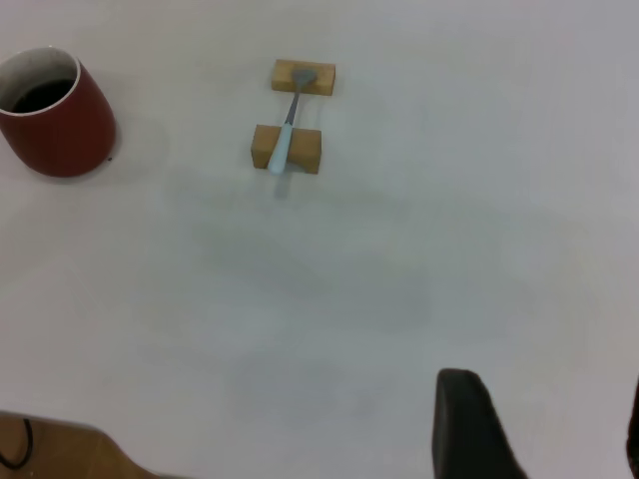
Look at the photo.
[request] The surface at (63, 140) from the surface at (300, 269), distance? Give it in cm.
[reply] 22.6 cm
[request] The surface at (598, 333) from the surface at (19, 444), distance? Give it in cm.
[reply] 110.4 cm
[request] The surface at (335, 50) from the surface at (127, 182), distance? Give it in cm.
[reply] 25.3 cm
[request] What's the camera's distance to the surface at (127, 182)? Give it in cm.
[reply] 56.2 cm
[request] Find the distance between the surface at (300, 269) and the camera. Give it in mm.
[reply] 512 mm
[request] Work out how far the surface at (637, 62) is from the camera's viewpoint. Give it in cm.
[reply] 61.3 cm
